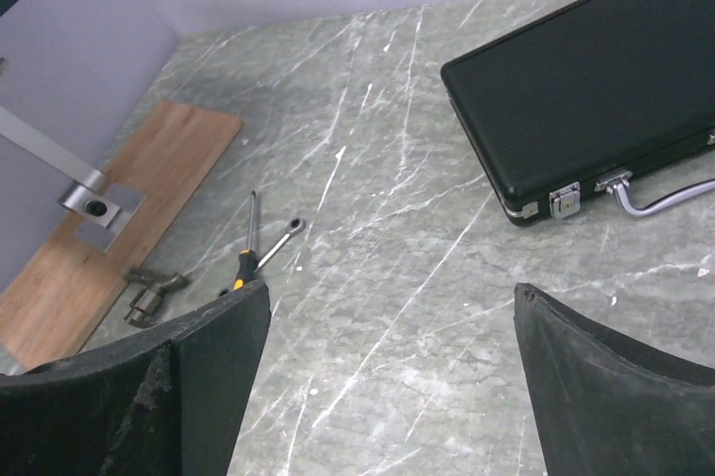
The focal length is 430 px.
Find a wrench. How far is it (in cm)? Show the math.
Position in the image: (297, 223)
Edges: (257, 264), (303, 219)
Apparent size = √((303 − 257)² + (264 − 219)²) = 64 px
True size ≈ 7.7 cm
Depth = focal length × true size / apparent size = 430 × 7.7 / 64 = 51.7 cm
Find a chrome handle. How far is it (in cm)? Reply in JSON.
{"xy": [613, 183], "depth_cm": 38.7}
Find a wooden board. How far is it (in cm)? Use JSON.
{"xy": [46, 314], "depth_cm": 59.7}
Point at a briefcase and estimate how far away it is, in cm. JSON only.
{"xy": [631, 83], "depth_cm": 39.1}
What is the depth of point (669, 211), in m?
0.39
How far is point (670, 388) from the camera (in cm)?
6.0
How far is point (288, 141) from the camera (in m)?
0.61
